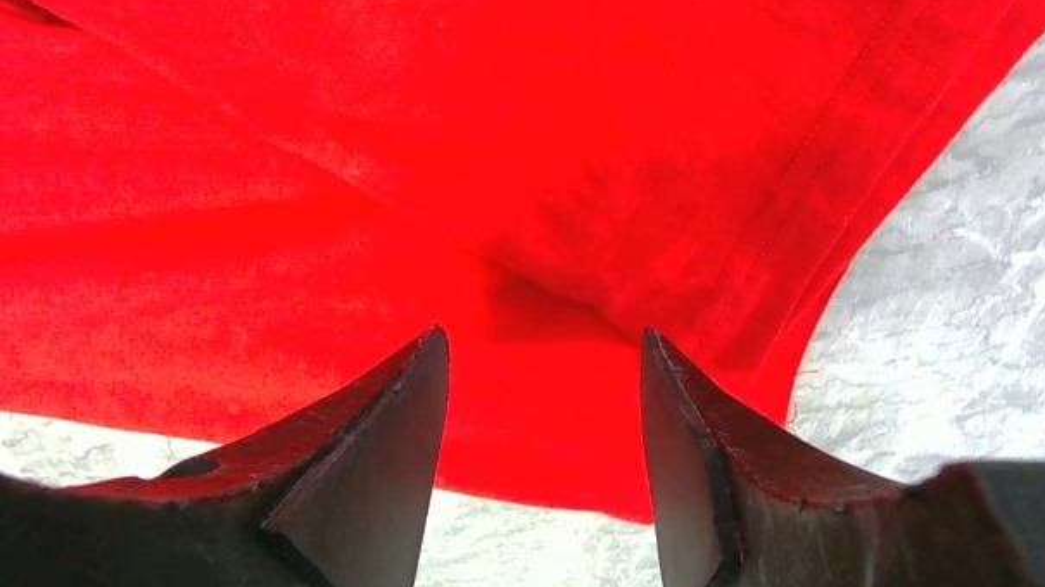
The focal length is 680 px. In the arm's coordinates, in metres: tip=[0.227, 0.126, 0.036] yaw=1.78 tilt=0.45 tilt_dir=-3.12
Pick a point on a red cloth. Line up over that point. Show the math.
Red cloth: at (546, 106)
Spot straight below the gripper: (537, 298)
Offset right in the image ~ 0.003 m
Offset up in the image ~ 0.047 m
Image right, in the arm's axes = (cos(yaw), sin(yaw)) = (cos(1.78), sin(1.78)) = (-0.208, 0.978)
Image up, in the arm's axes = (-sin(yaw), cos(yaw)) = (-0.978, -0.208)
Move = offset right * image right + offset up * image up = 0.003 * (-0.208, 0.978) + 0.047 * (-0.978, -0.208) = (-0.047, -0.007) m
Goal = tip + move = (0.227, 0.126) + (-0.047, -0.007) = (0.180, 0.119) m
Length of the move = sqrt((-0.047)**2 + (-0.007)**2) = 0.048 m
Already lined up (within 0.02 m)? 0.048 >= 0.02, so no
